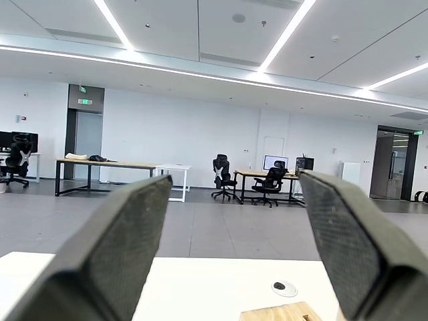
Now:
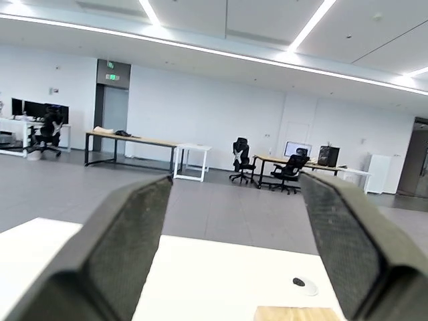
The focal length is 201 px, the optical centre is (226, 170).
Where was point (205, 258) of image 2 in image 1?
[190, 275]
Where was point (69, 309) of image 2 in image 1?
on the gripper
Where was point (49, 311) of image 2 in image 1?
on the gripper
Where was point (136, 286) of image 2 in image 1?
on the gripper
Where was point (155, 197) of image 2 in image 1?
on the gripper
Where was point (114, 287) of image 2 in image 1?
on the gripper
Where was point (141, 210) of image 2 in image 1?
on the gripper
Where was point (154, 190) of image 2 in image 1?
on the gripper
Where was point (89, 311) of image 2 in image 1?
on the gripper
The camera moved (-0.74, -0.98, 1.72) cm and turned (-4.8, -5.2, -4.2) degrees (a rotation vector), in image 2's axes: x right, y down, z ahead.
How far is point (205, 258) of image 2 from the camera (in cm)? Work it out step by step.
Same point in image 1: (190, 275)
Lens distortion: small
With the camera's turn undone = (190, 275) rotated by (4.8, 5.2, 4.2) degrees = (203, 251)
Shift in y = 251 - 258 = -7 px, too small to triangulate
Estimated depth: about 49.6 cm
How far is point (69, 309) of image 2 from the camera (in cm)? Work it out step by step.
Same point in image 1: it moves with the camera, so can't triangulate
Estimated depth: about 4.6 cm
